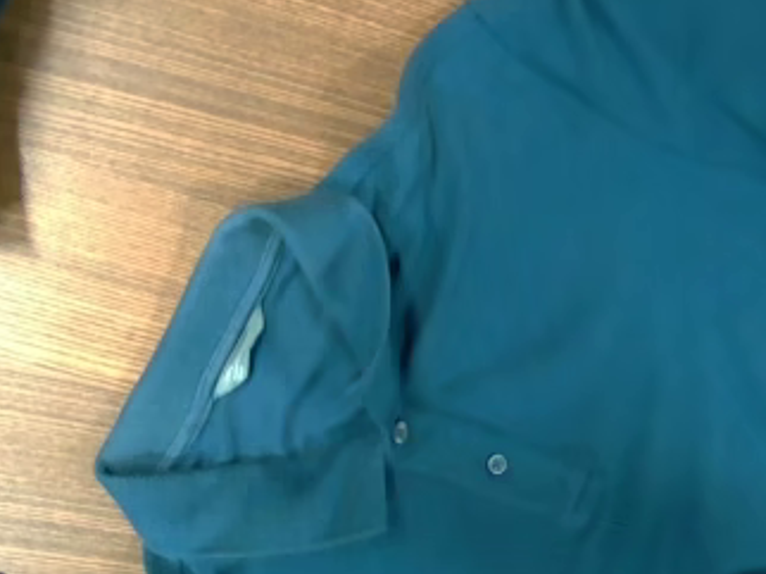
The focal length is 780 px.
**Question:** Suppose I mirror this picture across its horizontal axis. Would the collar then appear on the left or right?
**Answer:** left

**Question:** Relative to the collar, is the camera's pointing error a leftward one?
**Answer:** no

